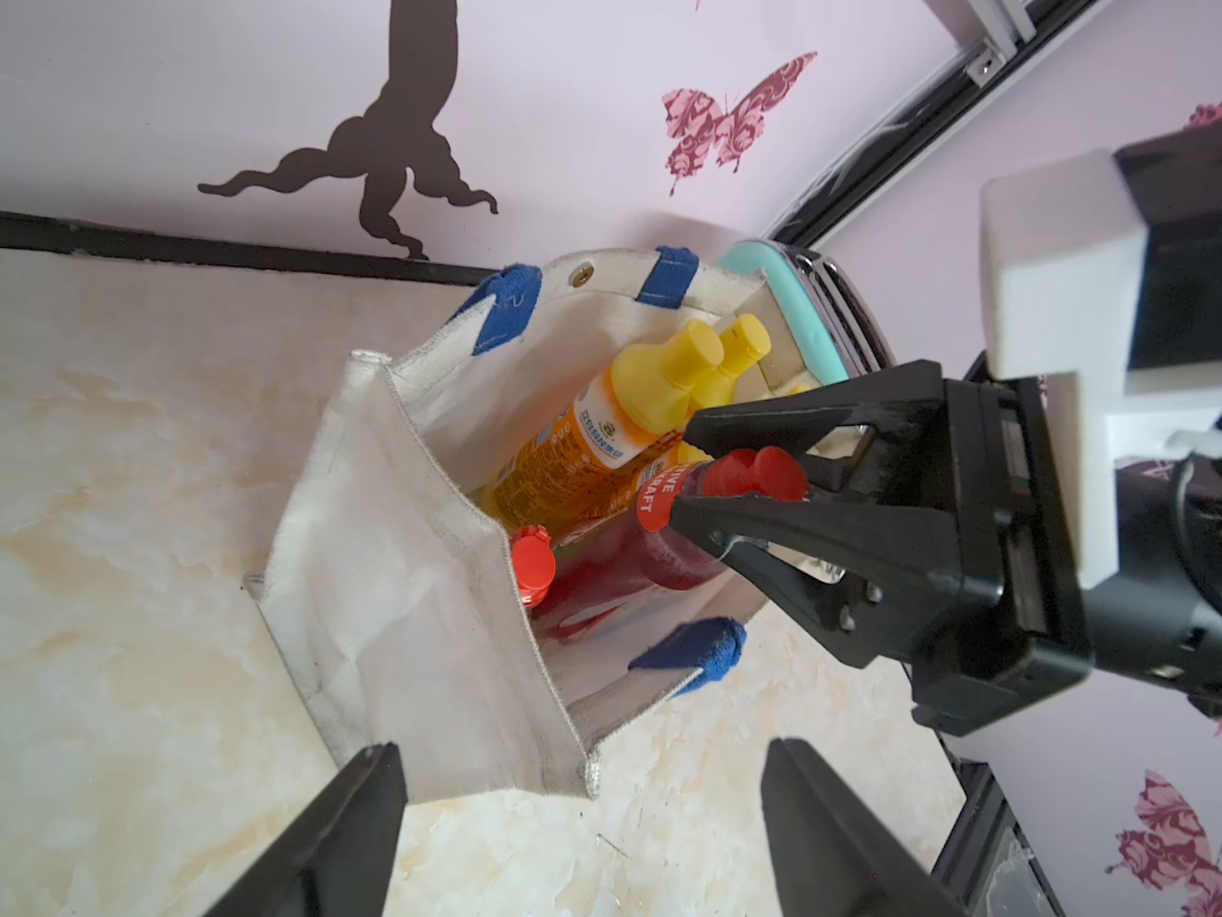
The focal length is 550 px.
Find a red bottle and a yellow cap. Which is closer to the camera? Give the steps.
Red bottle: pixel (634, 557), depth ≈ 22.6 cm
Yellow cap: pixel (656, 374), depth ≈ 31.5 cm
Compare the depths: 22.6 < 31.5
Closer to the camera: red bottle
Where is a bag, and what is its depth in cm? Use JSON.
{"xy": [418, 665], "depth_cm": 23.2}
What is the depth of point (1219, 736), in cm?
58.6
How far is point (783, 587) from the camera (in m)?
0.184
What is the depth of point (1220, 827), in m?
0.594
